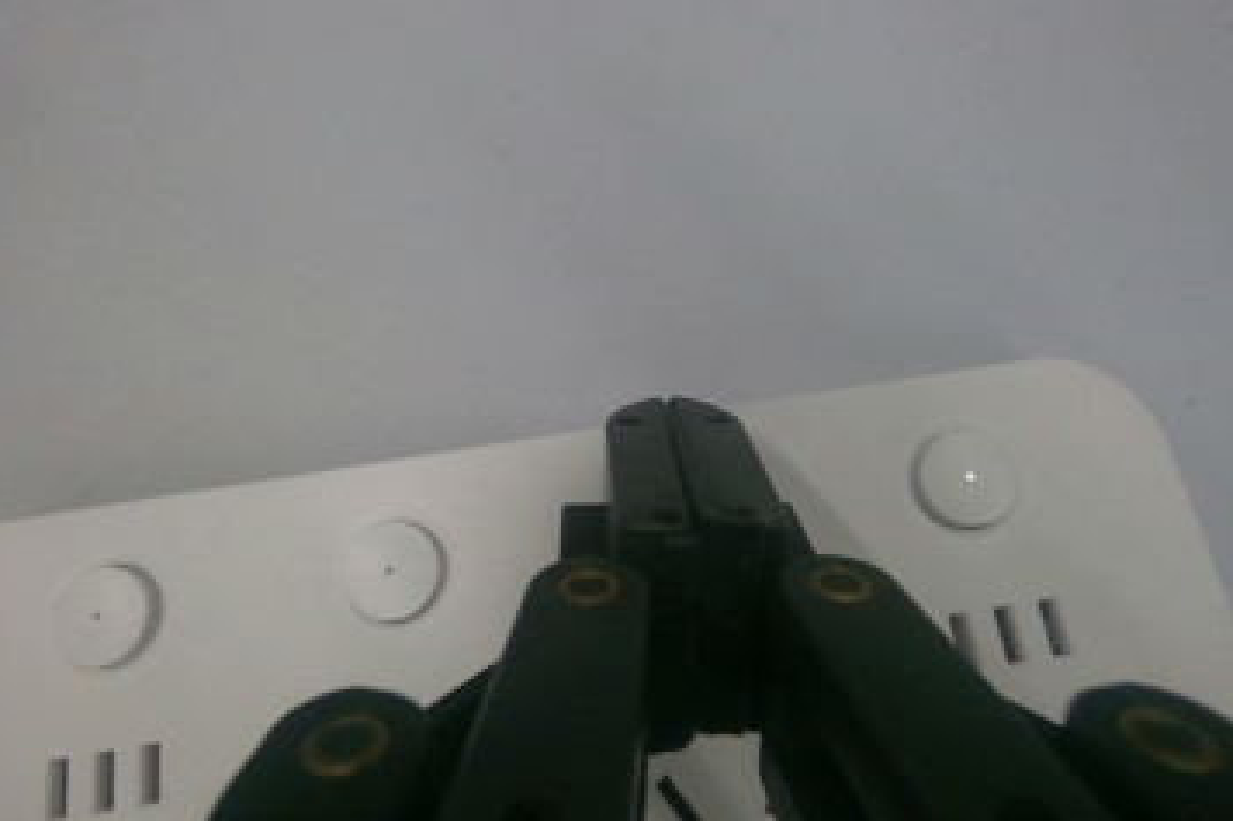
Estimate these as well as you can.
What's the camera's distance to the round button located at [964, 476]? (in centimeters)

Estimated at 10.9 centimeters.

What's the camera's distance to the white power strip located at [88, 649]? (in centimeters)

Estimated at 10.6 centimeters.

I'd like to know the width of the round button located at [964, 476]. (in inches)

I'd put it at 0.6 inches.

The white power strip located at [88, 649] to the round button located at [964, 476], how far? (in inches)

Close to 5.0 inches.

